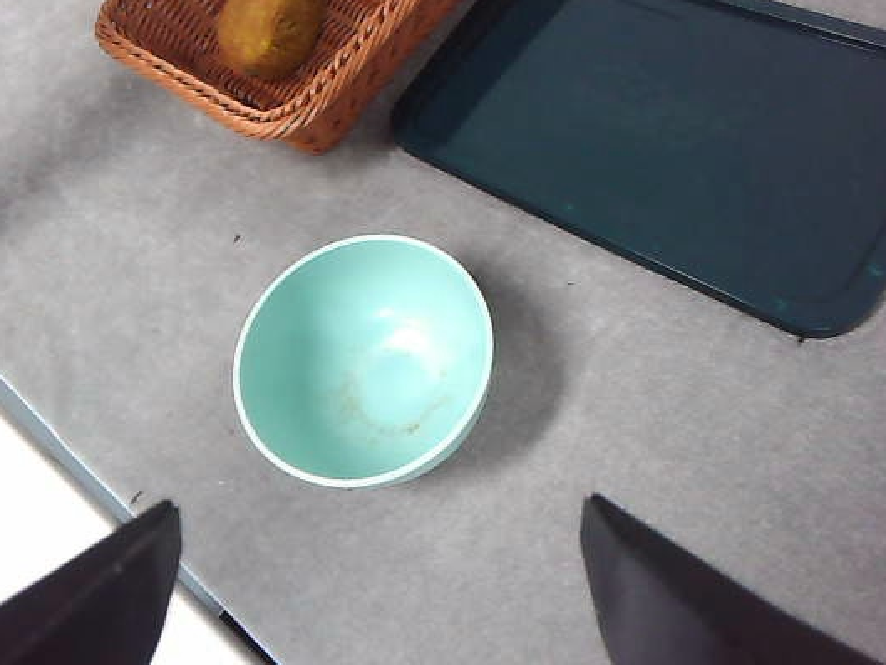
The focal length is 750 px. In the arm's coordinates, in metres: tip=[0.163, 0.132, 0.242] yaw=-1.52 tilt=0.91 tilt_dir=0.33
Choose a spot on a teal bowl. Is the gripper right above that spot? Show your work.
Teal bowl: pixel (364, 350)
Spot straight below the gripper: (557, 659)
Gap right in the picture ≈ -0.083 m
Gap up in the picture ≈ 0.147 m
Picture right, in the arm's axes = (cos(yaw), sin(yaw)) = (cos(-1.52), sin(-1.52)) = (0.051, -0.999)
Picture up, in the arm's axes = (-sin(yaw), cos(yaw)) = (0.999, 0.051)
Move = gap right * picture right + gap up * picture up = -0.083 * (0.051, -0.999) + 0.147 * (0.999, 0.051) = (0.143, 0.090) m
Goal = tip + move = (0.163, 0.132) + (0.143, 0.090) = (0.306, 0.222) m
Length of the move = sqrt(0.143^2 + 0.090^2) = 0.169 m
Lined up (within 0.02 m)? 0.169 >= 0.02, so no
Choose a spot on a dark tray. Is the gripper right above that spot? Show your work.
Dark tray: pixel (707, 129)
Spot straight below the gripper: (557, 659)
Gap right in the picture ≈ 0.100 m
Gap up in the picture ≈ 0.244 m
Picture right, in the arm's axes = (cos(yaw), sin(yaw)) = (cos(-1.52), sin(-1.52)) = (0.051, -0.999)
Picture up, in the arm's axes = (-sin(yaw), cos(yaw)) = (0.999, 0.051)
Move = gap right * picture right + gap up * picture up = 0.100 * (0.051, -0.999) + 0.244 * (0.999, 0.051) = (0.249, -0.087) m
Goal = tip + move = (0.163, 0.132) + (0.249, -0.087) = (0.412, 0.045) m
Length of the move = sqrt(0.249^2 + (-0.087)^2) = 0.264 m
Lined up (within 0.02 m)? 0.264 >= 0.02, so no
